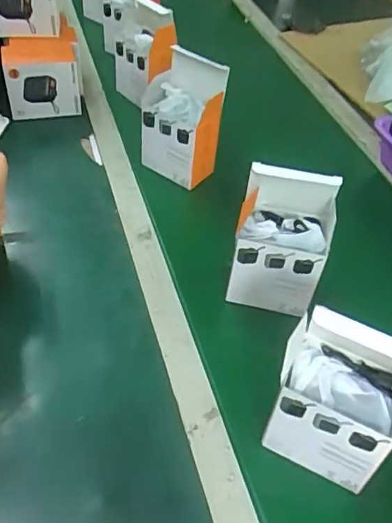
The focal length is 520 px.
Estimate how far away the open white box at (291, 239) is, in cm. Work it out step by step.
Edges: (297, 169), (267, 310)
Real size ~ 16.4 cm
Apparent size = sqrt((297 - 267)**2 + (310 - 169)**2) = 144 px
Distance from the camera = focal length * real size / apparent size = 520 * 16.4 / 144 = 59.2 cm
